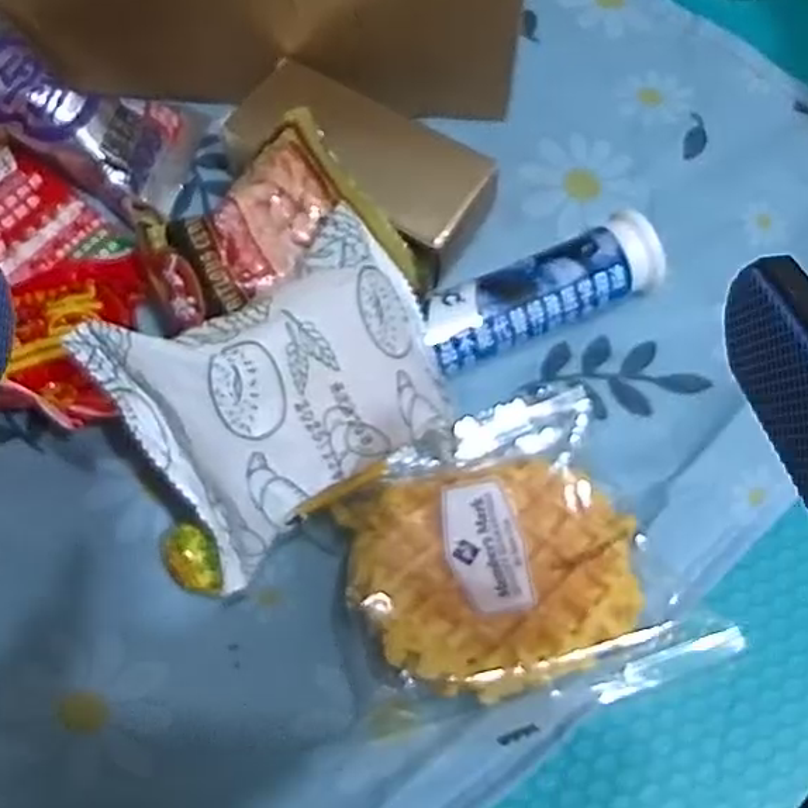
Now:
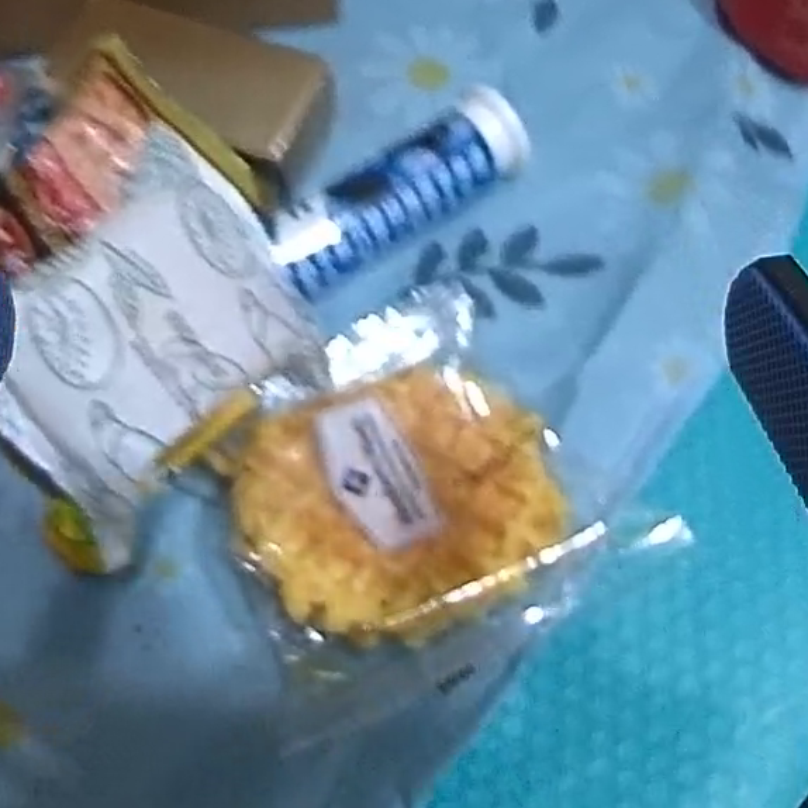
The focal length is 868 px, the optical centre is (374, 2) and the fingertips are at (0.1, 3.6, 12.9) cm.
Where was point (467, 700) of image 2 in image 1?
[517, 754]
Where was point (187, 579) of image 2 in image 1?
[288, 611]
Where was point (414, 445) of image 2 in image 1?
[522, 527]
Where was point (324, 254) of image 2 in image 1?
[466, 340]
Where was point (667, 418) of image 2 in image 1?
[740, 537]
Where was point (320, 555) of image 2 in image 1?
[425, 612]
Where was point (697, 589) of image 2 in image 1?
[735, 690]
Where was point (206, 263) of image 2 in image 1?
[373, 343]
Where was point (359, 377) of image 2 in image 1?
[481, 458]
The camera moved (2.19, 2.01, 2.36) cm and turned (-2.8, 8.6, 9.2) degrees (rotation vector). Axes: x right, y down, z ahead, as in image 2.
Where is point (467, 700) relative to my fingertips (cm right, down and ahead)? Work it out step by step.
Same point in image 1: (517, 754)
Lens distortion: too large to triangulate
Estimated depth ≈ 16.5 cm
Right of the camera ≈ 2.3 cm
Down from the camera ≈ 17.5 cm
Offset = (right, down, depth) - fingertips = (2.3, 17.5, 16.5) - (0.1, 3.6, 12.9) = (2.2, 13.9, 3.6) cm
Would closing now pinch that exact spot? no
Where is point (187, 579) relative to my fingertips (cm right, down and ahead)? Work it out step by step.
Same point in image 1: (288, 611)
Lens distortion: too large to triangulate
Estimated depth ≈ 19.8 cm
Right of the camera ≈ -5.2 cm
Down from the camera ≈ 16.0 cm
Offset = (right, down, depth) - fingertips = (-5.2, 16.0, 19.8) - (0.1, 3.6, 12.9) = (-5.3, 12.4, 6.9) cm
Would closing now pinch that exact spot? no
